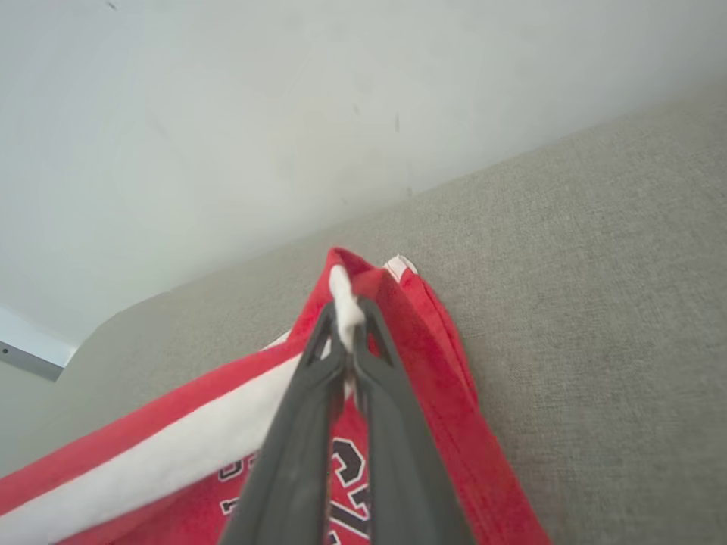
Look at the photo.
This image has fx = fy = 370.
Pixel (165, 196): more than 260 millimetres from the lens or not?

yes

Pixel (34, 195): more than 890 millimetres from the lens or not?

no

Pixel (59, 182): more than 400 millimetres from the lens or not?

yes

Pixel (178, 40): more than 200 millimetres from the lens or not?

yes

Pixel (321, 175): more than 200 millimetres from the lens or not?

yes

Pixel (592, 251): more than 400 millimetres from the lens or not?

no

